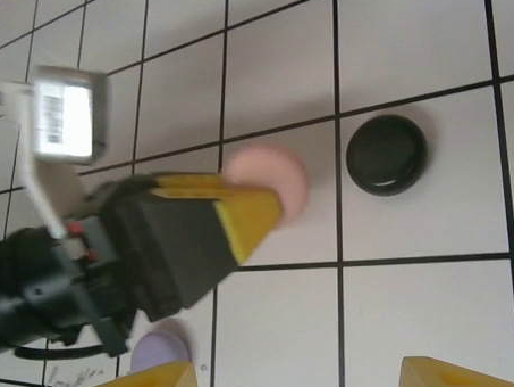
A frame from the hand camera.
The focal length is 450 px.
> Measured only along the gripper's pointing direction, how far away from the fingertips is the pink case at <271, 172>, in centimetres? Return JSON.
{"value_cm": 15.5}
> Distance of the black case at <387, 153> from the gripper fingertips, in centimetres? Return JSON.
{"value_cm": 19.2}
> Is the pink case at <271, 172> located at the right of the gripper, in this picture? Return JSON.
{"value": false}
